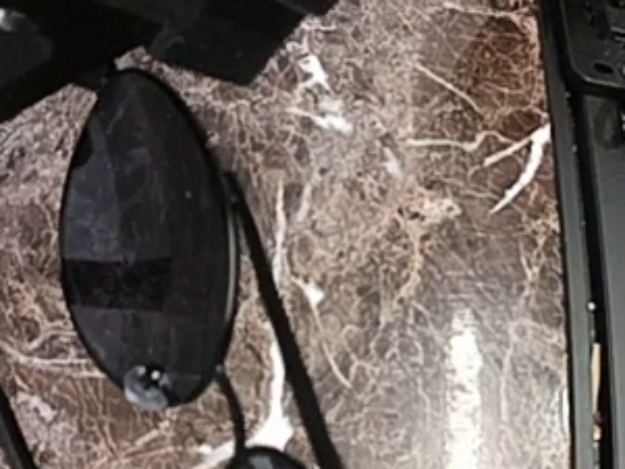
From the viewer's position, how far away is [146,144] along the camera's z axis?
0.378 ft

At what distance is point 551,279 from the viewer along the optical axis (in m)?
0.279

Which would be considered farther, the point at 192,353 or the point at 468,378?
the point at 468,378

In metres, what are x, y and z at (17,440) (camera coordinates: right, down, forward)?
(-0.103, 0.071, 0.227)

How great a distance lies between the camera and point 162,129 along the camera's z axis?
4.48 inches

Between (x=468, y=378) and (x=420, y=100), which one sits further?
(x=420, y=100)

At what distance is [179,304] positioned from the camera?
0.110 metres

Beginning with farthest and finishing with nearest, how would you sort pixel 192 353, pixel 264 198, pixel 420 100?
pixel 420 100 → pixel 264 198 → pixel 192 353

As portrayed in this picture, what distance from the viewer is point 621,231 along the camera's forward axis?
29.3cm

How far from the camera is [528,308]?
0.893ft

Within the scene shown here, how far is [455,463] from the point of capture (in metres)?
0.243

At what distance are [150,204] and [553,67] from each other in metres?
0.269

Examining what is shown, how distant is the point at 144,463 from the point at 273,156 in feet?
0.429

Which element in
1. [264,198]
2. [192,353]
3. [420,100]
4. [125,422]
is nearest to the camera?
[192,353]

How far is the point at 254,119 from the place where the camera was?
29.5 cm

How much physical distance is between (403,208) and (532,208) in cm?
5.7

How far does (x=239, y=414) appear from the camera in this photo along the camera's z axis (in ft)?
0.797

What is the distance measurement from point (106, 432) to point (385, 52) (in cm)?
20.3

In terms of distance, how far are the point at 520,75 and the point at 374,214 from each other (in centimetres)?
10.8

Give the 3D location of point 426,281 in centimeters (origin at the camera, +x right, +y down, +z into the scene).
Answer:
(4.4, 1.8, 27.2)

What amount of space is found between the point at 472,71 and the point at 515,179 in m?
0.059

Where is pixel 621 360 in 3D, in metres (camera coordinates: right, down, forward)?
(0.125, 0.051, 0.267)
